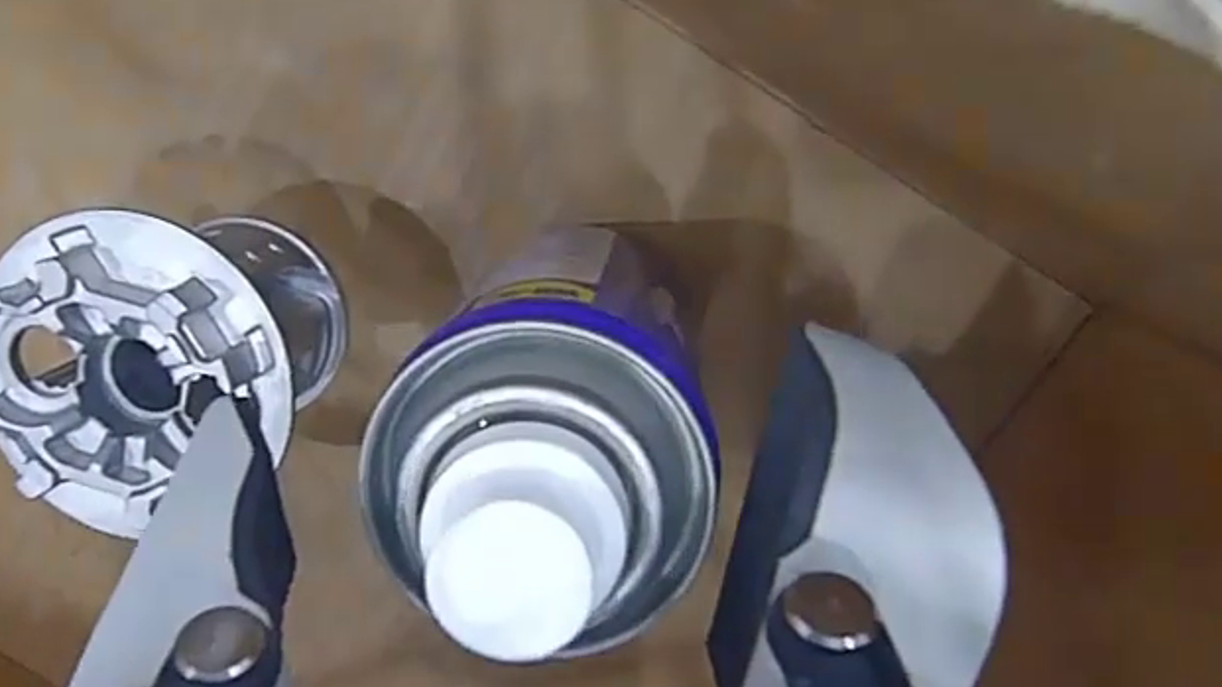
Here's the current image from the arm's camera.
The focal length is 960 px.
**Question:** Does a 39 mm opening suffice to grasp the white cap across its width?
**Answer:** yep

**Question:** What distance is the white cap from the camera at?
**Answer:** about 89 mm

